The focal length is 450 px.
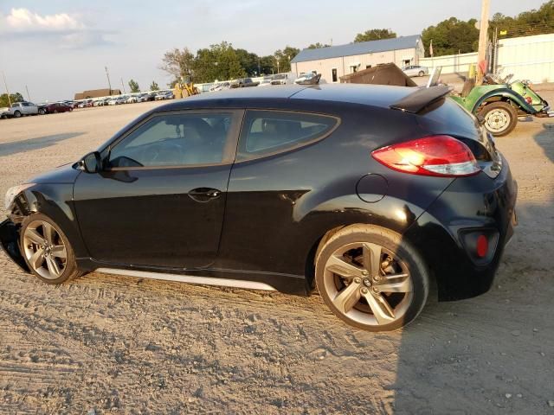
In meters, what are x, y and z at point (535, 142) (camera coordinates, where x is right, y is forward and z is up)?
(4.99, 8.70, 1.26)

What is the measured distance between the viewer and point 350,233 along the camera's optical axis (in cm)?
283

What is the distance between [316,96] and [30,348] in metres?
2.65

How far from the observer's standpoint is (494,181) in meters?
2.78

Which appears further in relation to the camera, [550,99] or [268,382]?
[550,99]

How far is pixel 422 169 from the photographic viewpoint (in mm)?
2648

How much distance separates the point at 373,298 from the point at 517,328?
907 millimetres

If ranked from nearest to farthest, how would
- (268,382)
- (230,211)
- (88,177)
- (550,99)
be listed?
(268,382)
(230,211)
(88,177)
(550,99)

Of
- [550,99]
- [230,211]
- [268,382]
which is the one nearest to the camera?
[268,382]

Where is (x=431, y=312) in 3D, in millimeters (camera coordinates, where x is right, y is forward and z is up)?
(1078, 3139, -734)

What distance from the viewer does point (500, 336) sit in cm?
278

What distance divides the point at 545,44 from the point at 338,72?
159 feet

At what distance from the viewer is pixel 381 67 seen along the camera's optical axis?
37.1 ft

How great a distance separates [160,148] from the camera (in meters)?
3.57

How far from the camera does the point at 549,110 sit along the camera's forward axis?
10.0 m

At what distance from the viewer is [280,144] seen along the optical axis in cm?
300

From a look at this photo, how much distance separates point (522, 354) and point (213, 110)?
8.36ft

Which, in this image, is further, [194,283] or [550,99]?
[550,99]

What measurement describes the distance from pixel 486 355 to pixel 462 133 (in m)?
1.37

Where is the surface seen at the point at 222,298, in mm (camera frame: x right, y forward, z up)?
(-435, 3621, -735)

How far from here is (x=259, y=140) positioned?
122 inches

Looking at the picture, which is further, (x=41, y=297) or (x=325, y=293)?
(x=41, y=297)

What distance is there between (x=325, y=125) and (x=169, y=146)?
1.32m
